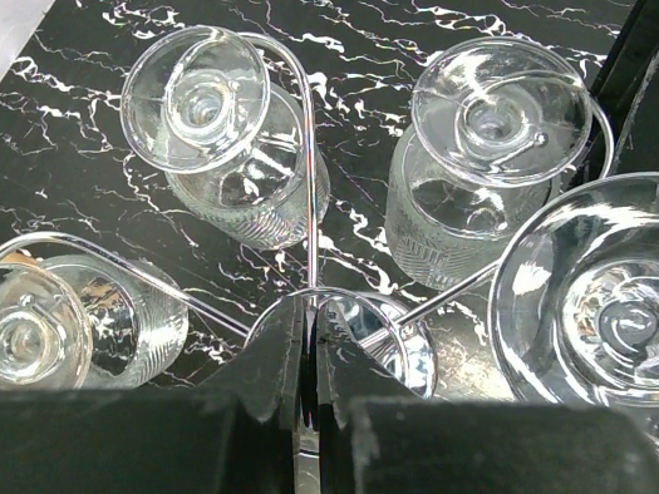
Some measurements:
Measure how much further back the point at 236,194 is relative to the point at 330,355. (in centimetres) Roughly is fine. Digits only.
10
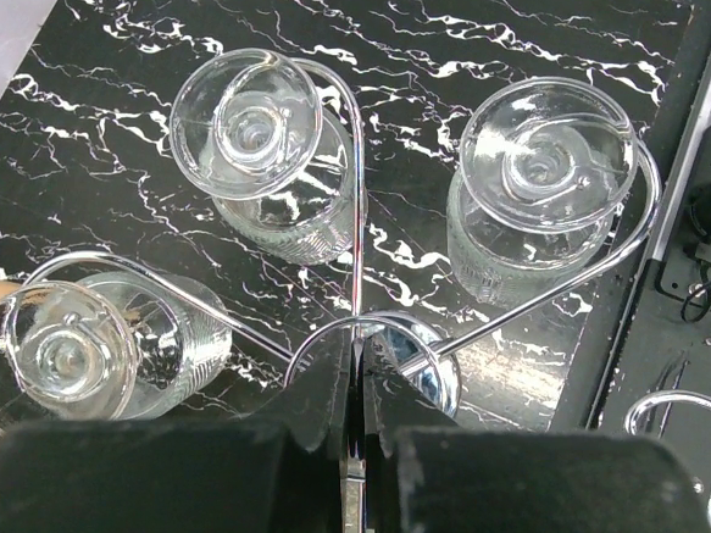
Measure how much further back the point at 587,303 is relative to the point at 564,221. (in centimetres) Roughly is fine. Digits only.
33
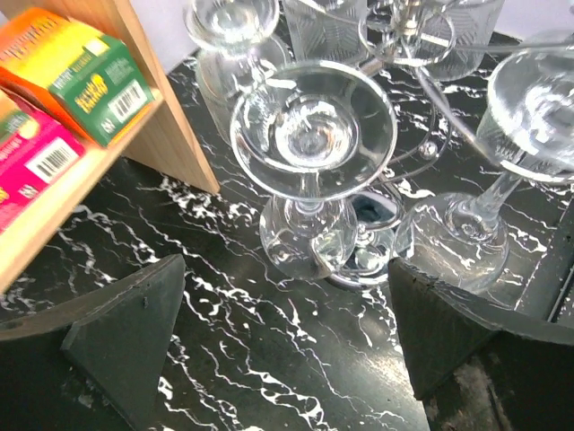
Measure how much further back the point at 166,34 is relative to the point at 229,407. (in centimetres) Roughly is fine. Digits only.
23
